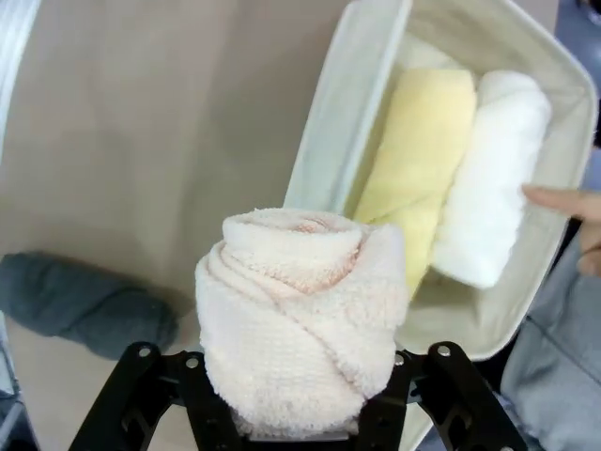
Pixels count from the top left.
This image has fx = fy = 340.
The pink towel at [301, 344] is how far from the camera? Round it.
0.08 metres
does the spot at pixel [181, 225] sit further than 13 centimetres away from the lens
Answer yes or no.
Yes
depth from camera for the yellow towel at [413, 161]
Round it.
0.27 metres
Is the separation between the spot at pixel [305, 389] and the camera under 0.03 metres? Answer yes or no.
No
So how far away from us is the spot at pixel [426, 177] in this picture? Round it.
0.27 metres
